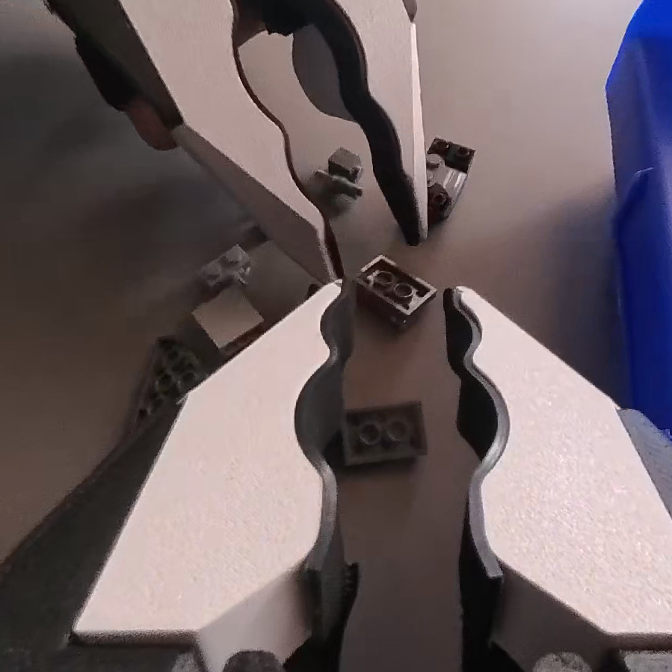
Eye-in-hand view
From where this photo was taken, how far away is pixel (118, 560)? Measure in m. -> Around 0.07 meters.
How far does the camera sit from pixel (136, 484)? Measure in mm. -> Around 84 millimeters.
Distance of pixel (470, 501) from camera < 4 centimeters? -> No.
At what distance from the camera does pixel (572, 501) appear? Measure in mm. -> Around 76 millimeters.
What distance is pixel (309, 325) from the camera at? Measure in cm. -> Around 12 centimeters.
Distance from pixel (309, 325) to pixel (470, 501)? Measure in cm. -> Around 5 centimeters.
